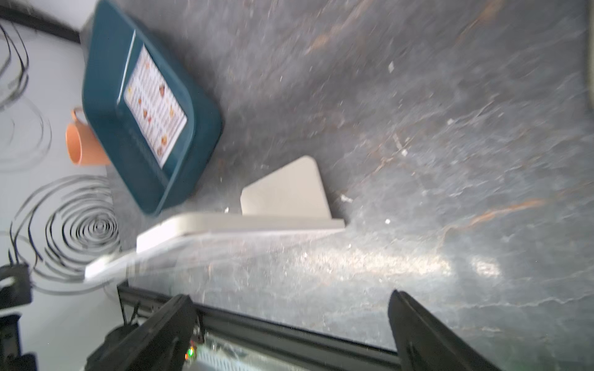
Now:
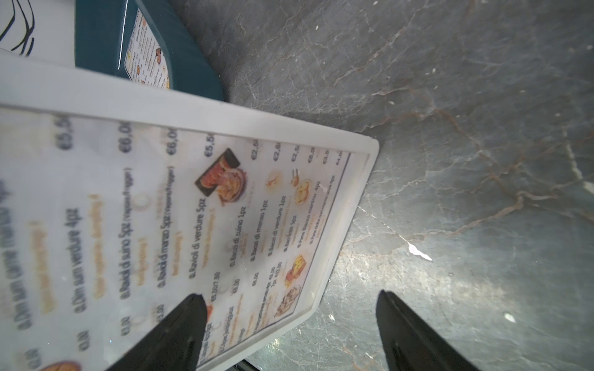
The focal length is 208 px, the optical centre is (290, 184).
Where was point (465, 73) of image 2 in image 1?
[355, 103]
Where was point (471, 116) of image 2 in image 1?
[359, 123]
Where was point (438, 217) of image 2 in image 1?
[353, 176]
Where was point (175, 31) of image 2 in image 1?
[186, 78]
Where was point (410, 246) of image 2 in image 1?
[342, 195]
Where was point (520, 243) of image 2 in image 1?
[386, 181]
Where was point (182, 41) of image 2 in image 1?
[191, 84]
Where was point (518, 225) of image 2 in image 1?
[385, 173]
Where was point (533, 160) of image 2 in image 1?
[385, 141]
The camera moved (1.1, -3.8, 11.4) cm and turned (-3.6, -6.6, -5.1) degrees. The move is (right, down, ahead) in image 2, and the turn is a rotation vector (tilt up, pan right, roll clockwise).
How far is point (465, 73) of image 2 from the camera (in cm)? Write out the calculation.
Same point in image 1: (355, 103)
Lens distortion: small, but non-square pixels can throw off triangulation
Estimated depth ≈ 12.3 cm
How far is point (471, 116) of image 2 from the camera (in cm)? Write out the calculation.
Same point in image 1: (359, 123)
Lens distortion: small
Corrected for the turn = (359, 123) rotated by (3.6, 6.6, 5.1) degrees = (395, 113)
Disparity in x = 395 - 471 = -76 px
Pixels from centre = 395 - 290 = 105 px
Depth = (focal length × move right - pixels from centre × move ahead) / disparity = (208 × 1.1 - 105 × 11.4) / (-76) = (228.8 - 1197) / (-76) = -968.2 / (-76) = 12.7 cm
